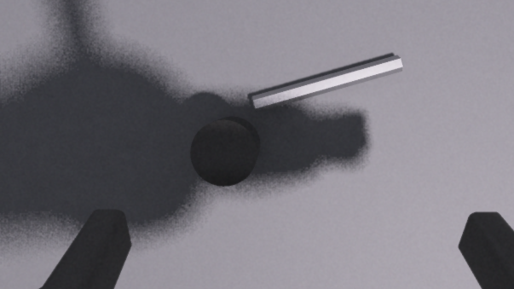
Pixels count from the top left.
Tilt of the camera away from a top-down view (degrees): 8 deg
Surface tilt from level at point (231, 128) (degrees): 0 deg
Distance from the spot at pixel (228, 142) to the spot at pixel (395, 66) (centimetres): 8 centimeters
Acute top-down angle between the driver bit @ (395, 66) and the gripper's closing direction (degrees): 17 deg
